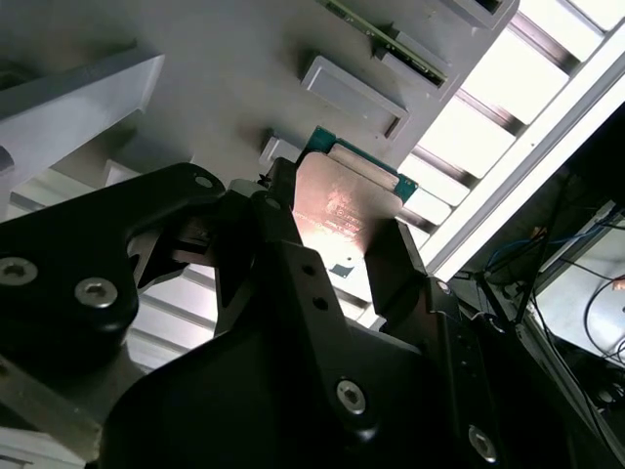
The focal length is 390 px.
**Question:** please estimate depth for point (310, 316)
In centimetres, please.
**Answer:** 7.3 cm or so.

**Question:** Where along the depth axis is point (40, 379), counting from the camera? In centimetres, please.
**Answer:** Depth: 5.7 cm.

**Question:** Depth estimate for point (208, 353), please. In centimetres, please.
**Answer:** The depth is 6.7 cm.

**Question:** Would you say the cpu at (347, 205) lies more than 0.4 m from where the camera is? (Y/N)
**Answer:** N

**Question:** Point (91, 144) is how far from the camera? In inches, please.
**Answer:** Around 8.8 in.

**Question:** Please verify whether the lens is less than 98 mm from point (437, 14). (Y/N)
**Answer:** N

